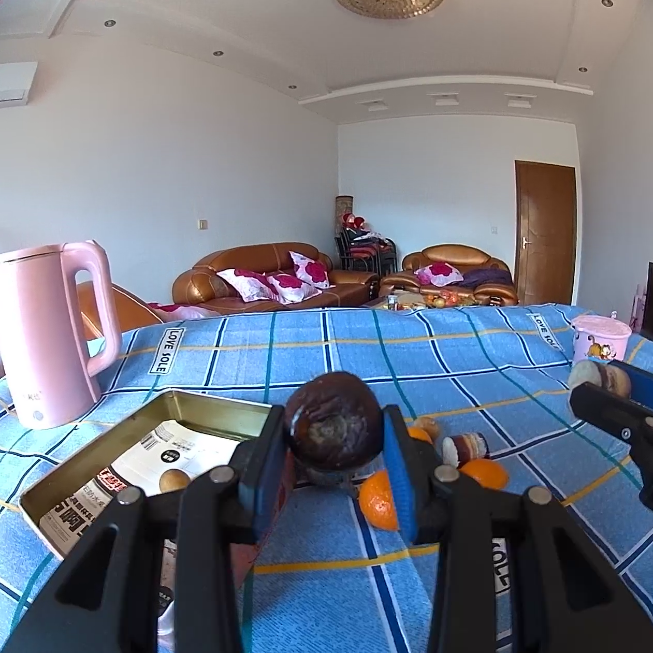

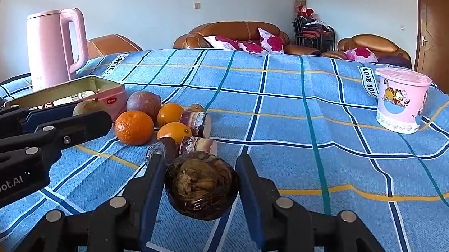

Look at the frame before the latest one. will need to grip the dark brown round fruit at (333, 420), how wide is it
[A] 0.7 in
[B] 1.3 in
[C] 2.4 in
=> [B]
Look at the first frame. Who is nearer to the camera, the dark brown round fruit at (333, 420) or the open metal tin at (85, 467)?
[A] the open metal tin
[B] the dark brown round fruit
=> [B]
